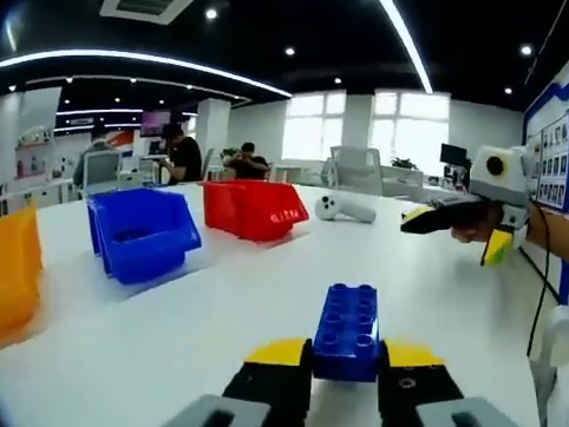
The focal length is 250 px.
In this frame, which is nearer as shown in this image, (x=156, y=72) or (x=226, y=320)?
(x=226, y=320)

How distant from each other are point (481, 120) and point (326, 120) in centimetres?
328.3

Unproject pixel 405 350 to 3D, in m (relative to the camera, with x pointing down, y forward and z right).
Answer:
(0.057, 0.082, 0.048)

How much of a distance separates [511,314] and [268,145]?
5.986 metres

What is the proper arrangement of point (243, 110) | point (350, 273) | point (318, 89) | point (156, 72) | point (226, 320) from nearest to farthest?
1. point (226, 320)
2. point (350, 273)
3. point (156, 72)
4. point (318, 89)
5. point (243, 110)

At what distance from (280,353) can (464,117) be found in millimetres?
5163

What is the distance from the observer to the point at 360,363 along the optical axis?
91 mm

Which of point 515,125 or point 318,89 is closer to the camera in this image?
point 515,125

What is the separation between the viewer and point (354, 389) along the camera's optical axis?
0.374 feet

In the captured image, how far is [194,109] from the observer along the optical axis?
5854 millimetres

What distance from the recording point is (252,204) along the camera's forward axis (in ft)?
1.164

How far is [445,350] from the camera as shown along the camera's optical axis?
0.133 meters

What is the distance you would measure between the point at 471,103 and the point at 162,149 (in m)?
5.283

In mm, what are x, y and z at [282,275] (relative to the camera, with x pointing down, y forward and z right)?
(67, 267, -3)

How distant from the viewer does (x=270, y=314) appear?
195 mm

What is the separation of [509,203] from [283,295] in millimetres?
273

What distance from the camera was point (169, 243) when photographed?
0.812 ft

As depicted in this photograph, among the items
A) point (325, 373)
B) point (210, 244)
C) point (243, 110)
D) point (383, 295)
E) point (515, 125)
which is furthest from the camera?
point (243, 110)

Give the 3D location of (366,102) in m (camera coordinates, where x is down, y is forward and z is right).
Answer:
(-2.390, 4.691, 1.627)

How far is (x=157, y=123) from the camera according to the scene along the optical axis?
2.826m

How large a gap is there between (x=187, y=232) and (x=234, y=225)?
5.10 inches

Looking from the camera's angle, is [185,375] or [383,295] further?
[383,295]

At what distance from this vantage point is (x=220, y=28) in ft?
9.027
